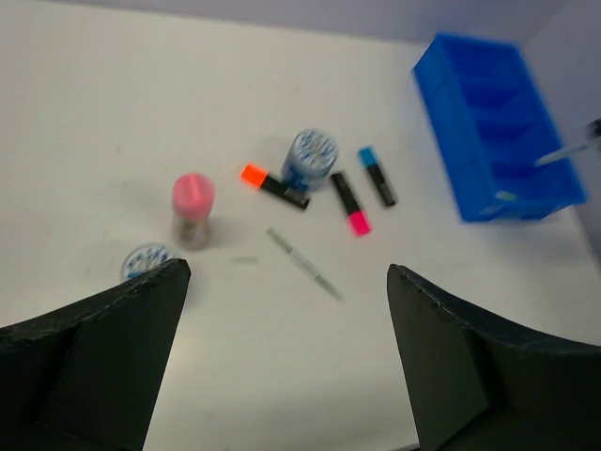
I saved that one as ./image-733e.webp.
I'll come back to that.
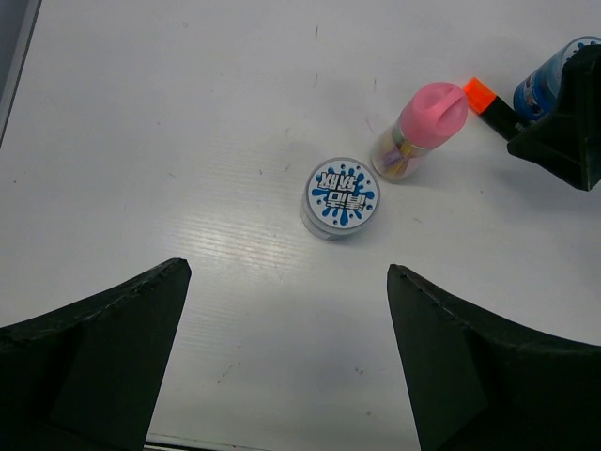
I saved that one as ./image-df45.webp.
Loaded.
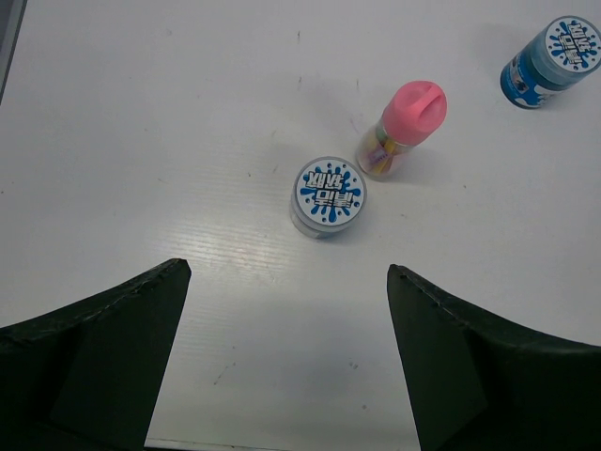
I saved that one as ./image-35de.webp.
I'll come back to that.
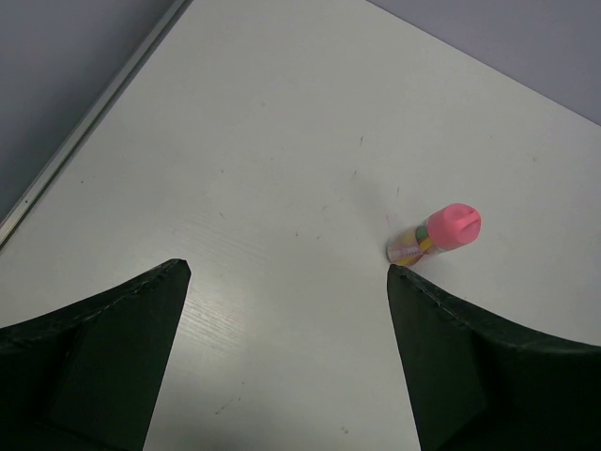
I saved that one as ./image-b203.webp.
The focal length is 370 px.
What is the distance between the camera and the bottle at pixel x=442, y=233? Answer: 0.354 m
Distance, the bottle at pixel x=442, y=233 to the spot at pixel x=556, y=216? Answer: 0.318 m
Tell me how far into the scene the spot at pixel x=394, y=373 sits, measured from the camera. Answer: 0.415 m
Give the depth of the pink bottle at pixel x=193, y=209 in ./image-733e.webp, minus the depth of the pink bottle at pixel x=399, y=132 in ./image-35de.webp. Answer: 0.082 m
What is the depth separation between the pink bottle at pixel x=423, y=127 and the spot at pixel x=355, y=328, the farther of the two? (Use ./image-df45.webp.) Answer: 0.095 m
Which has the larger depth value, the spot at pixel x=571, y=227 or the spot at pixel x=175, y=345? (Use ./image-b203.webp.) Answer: the spot at pixel x=571, y=227
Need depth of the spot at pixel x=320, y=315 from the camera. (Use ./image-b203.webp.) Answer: 0.416 m
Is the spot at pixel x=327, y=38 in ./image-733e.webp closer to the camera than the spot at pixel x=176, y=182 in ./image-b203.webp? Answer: no
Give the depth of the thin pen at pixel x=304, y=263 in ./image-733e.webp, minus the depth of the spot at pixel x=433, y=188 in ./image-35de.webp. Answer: 0.116 m
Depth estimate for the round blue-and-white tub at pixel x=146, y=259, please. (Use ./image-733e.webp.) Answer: 0.387 m
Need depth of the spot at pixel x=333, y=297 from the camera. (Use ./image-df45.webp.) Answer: 0.362 m
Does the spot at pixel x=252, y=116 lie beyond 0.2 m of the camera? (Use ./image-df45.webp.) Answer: yes
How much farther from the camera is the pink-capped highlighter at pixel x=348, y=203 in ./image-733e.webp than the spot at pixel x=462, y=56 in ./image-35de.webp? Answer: 0.129 m
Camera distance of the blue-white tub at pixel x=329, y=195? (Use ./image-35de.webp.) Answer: 0.314 m
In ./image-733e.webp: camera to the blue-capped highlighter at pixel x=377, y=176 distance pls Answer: 0.585 m
